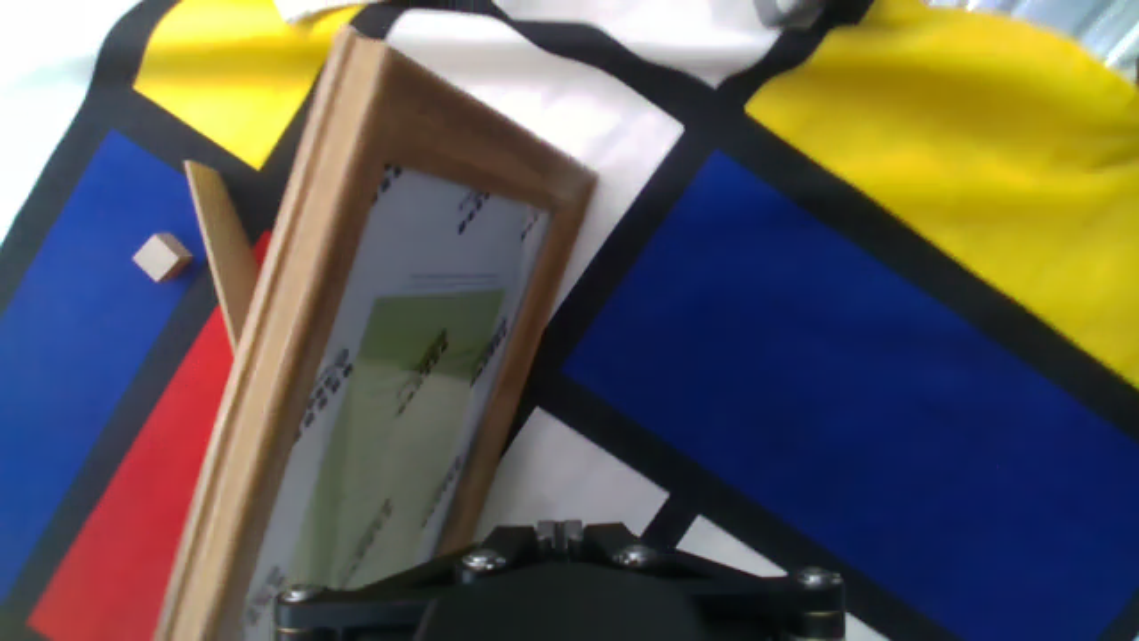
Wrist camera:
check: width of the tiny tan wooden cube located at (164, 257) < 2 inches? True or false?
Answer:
True.
